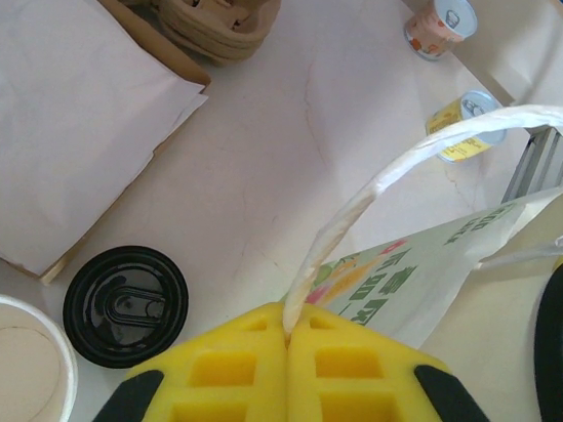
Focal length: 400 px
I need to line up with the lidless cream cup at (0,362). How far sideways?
18.3 centimeters left
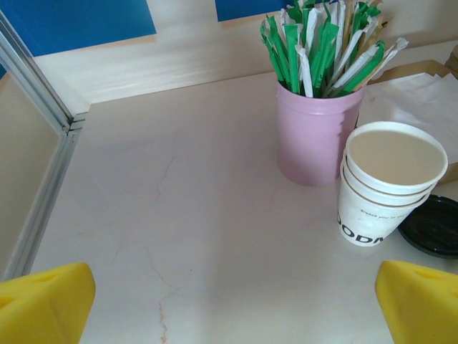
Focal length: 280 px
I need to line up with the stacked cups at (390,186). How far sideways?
13.9 centimeters right
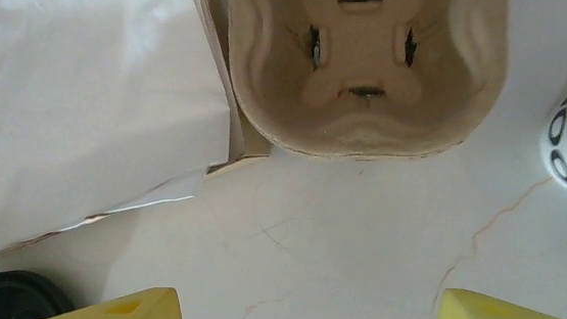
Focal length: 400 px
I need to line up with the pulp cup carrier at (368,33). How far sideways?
2.8 centimeters right
